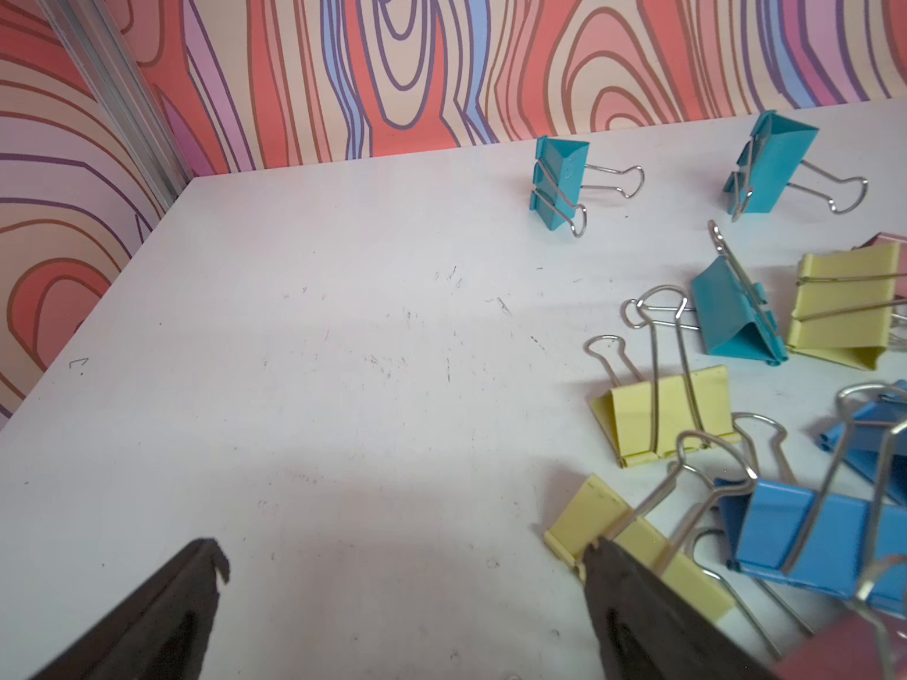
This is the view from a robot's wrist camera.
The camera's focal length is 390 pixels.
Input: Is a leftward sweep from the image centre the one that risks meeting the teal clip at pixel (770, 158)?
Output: No.
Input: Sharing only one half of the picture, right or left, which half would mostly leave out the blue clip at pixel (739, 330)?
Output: Left.
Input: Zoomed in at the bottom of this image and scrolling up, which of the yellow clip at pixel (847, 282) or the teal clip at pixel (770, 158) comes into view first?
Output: The yellow clip.
